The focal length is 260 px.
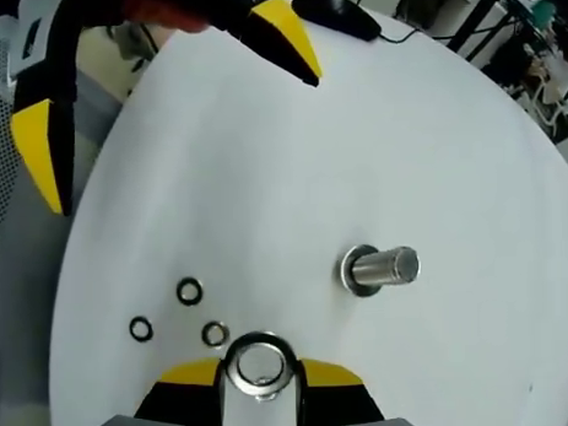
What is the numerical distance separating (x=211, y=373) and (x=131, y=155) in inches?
7.01

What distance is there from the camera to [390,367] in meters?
0.166

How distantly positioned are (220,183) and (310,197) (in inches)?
2.62

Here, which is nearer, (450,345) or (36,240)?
(36,240)

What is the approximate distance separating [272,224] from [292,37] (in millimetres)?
121

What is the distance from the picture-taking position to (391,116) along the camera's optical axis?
22.7 centimetres

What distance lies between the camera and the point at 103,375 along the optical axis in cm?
13.3

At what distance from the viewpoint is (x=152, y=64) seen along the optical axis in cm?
21.3

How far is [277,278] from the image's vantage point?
0.565 ft

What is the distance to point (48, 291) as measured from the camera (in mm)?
148

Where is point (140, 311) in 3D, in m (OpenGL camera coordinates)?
(-0.099, -0.067, -0.152)

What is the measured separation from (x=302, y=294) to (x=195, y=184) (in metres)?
0.109

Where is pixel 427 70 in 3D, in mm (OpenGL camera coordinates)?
(190, 189, -265)

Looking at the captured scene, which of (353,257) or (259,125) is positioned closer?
(353,257)

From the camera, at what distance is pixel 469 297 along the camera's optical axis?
191 millimetres

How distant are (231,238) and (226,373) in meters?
0.090

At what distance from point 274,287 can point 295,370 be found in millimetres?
62

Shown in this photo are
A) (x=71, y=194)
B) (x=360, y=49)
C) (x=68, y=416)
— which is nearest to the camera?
(x=71, y=194)

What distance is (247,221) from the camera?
0.180 metres

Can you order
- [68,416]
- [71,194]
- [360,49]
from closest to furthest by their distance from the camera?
1. [71,194]
2. [68,416]
3. [360,49]

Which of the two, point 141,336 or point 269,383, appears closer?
point 269,383

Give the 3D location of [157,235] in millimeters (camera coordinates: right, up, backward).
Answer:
(-89, -14, -169)

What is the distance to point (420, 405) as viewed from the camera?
159 mm
